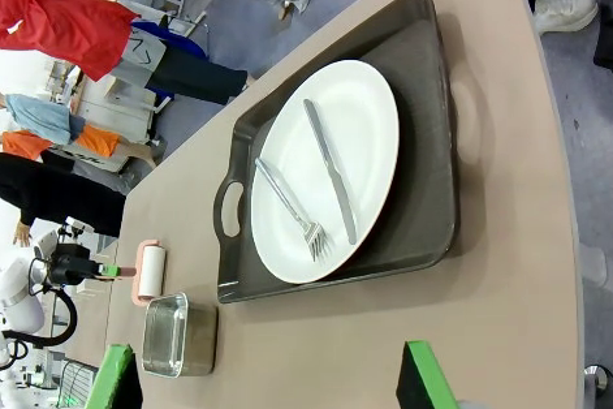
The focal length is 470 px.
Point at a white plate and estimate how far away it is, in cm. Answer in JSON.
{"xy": [352, 97], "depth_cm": 50.4}
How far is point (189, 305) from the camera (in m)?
0.654
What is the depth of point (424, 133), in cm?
41.9
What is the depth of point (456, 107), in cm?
39.9
